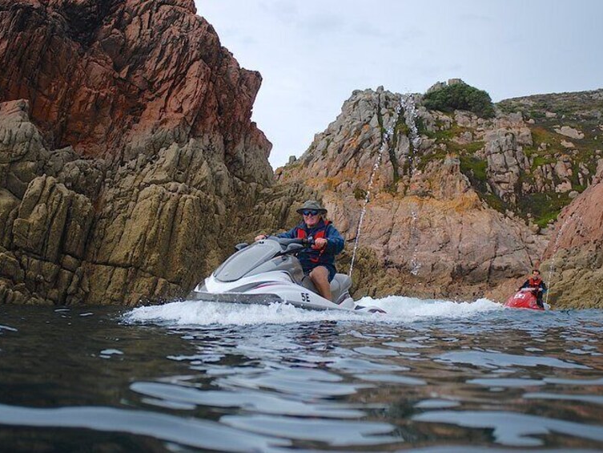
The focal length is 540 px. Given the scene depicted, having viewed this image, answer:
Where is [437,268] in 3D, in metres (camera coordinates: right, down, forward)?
(10.47, 3.20, 41.59)

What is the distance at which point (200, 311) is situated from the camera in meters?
8.40

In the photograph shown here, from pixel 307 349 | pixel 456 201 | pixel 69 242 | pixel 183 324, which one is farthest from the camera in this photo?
pixel 456 201

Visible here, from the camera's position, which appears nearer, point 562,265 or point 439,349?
point 439,349

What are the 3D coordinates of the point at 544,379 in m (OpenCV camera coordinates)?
(1.73, 1.09, 3.86)

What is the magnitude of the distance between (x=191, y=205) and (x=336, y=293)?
11.4 meters

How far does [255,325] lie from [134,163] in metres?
17.2

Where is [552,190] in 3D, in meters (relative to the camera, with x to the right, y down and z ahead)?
(23.27, -3.33, 49.90)

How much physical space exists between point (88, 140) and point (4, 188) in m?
6.45

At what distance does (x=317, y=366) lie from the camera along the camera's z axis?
4.38 metres

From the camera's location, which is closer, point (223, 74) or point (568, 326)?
point (568, 326)

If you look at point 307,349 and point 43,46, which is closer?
point 307,349

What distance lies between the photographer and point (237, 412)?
110 inches

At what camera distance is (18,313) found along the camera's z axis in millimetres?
9886

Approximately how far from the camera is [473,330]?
8.05m

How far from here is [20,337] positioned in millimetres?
5540

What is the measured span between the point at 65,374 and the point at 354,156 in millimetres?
46516

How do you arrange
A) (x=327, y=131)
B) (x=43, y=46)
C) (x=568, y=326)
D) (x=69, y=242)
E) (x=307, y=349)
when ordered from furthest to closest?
(x=327, y=131) → (x=43, y=46) → (x=69, y=242) → (x=568, y=326) → (x=307, y=349)

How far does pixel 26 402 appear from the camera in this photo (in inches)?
108

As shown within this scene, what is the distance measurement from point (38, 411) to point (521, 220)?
1898 inches

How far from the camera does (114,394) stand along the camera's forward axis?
10.00 feet

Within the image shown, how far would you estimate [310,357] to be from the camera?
479cm

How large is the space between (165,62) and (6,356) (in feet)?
79.6
